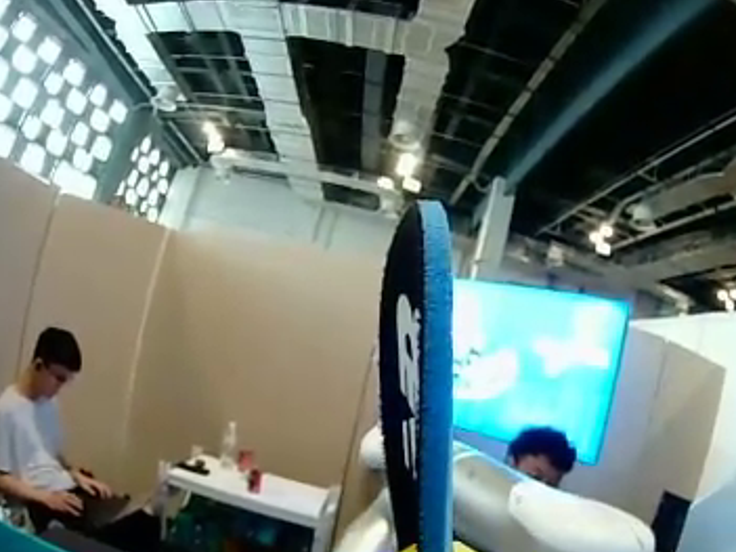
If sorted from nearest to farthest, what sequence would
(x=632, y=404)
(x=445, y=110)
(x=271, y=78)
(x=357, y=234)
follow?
(x=632, y=404), (x=271, y=78), (x=445, y=110), (x=357, y=234)

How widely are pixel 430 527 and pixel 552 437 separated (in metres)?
1.310

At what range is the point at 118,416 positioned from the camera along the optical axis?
2.403m

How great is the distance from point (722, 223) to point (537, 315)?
5.256 meters

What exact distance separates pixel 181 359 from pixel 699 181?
5569 mm

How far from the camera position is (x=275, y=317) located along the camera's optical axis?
8.066 ft

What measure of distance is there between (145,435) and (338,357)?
4.432ft

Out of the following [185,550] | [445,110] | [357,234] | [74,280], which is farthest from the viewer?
[357,234]

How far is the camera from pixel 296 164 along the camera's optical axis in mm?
7058

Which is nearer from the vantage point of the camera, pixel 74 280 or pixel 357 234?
pixel 74 280

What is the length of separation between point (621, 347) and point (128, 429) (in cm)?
278.5

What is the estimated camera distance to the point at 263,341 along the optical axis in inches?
96.05

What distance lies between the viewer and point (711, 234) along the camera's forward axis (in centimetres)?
491.0

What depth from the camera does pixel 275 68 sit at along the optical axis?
469.1 cm

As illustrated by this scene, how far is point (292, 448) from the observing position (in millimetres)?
2277

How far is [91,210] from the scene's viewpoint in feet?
7.494

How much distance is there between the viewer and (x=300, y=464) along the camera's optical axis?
7.367ft

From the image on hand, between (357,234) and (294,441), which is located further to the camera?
(357,234)

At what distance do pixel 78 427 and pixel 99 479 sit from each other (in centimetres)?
36.6

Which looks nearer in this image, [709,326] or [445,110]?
[709,326]

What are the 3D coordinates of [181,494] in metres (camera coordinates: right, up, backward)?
(-0.911, -0.943, -1.755)

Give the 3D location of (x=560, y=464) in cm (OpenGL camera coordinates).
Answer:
(57.4, -55.4, -114.7)

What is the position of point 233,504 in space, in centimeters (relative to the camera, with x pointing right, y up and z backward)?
(-59.5, -90.8, -161.4)
